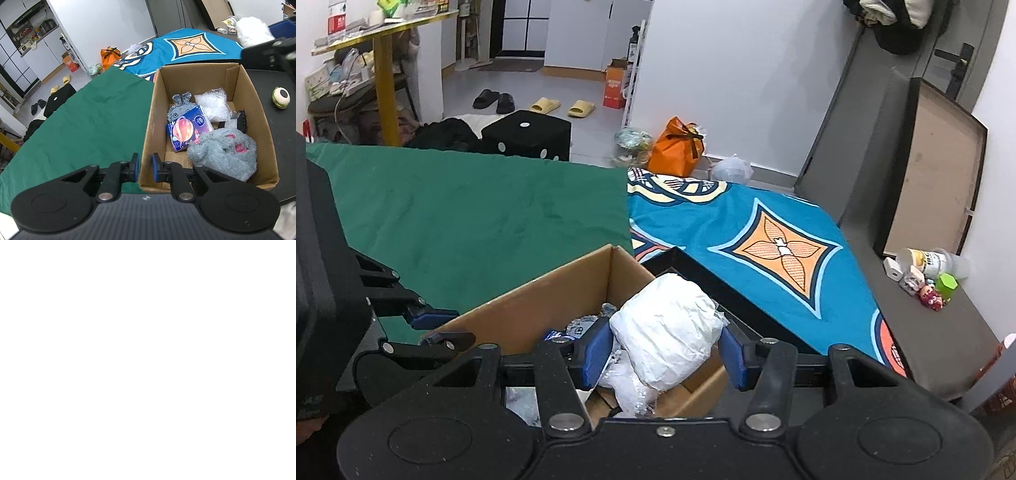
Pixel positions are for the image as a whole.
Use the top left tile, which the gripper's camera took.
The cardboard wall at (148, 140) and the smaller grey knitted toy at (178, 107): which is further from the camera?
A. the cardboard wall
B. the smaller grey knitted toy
B. the smaller grey knitted toy
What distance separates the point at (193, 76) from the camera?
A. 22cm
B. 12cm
A. 22cm
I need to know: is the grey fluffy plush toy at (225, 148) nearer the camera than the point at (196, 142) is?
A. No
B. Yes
B. Yes
